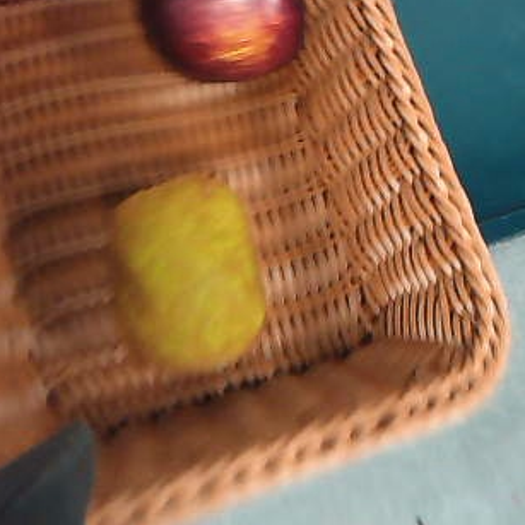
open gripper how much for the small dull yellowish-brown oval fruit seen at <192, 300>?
roughly 4.9cm

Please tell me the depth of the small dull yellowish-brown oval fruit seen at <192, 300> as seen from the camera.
roughly 26.3cm

